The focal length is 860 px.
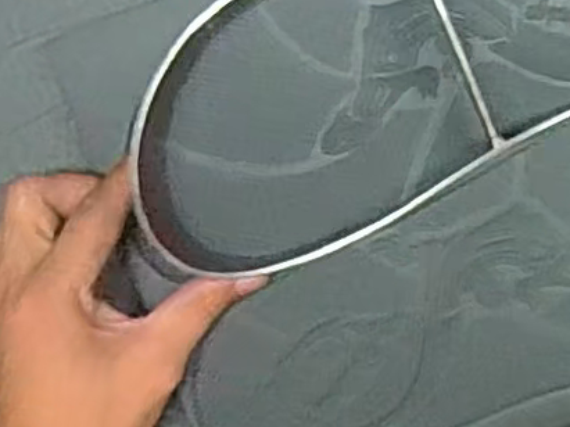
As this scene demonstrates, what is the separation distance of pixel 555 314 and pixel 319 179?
0.413 ft

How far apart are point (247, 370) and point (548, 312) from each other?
14.1 centimetres

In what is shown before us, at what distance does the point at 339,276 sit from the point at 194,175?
0.262 feet

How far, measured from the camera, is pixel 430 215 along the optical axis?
1.285ft

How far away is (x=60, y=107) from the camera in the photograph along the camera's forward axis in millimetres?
419

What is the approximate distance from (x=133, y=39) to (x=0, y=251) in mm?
108

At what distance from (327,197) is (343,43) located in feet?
0.234

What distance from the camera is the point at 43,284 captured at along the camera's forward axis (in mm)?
376

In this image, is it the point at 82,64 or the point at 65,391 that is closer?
the point at 65,391

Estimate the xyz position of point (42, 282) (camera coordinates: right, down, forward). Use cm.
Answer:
(-9.5, 2.6, 37.7)

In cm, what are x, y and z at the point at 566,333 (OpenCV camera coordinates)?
(13.0, 5.6, 38.8)

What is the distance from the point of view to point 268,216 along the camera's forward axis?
40.3 centimetres

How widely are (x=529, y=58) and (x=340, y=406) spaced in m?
0.182

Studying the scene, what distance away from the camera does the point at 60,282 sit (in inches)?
14.83

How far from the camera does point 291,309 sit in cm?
40.8

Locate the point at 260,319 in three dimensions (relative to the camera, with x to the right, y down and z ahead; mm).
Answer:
(-10, 48, 410)

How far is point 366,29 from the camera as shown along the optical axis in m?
0.385

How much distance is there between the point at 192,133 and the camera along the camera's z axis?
0.399m

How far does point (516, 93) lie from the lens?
375 millimetres
